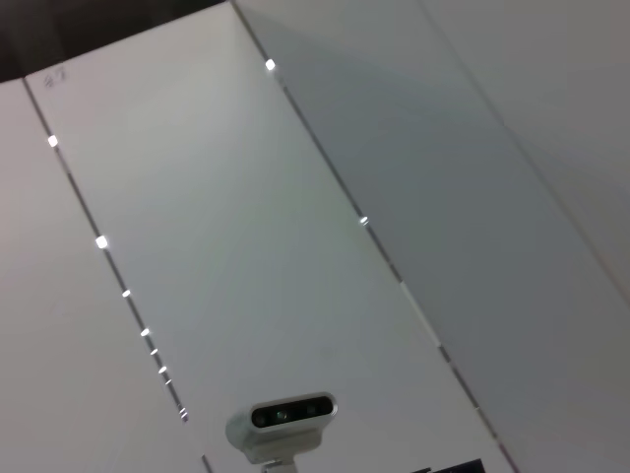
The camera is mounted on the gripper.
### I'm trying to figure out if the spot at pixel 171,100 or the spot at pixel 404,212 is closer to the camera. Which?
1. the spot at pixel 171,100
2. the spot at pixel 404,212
2.

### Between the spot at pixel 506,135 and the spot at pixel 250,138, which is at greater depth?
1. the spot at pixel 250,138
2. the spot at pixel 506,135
1.

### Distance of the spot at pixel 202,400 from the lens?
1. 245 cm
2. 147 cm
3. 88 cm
3.

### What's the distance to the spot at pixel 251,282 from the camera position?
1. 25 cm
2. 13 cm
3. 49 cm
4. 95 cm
4.

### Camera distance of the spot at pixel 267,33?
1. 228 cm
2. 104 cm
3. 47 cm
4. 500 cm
2.

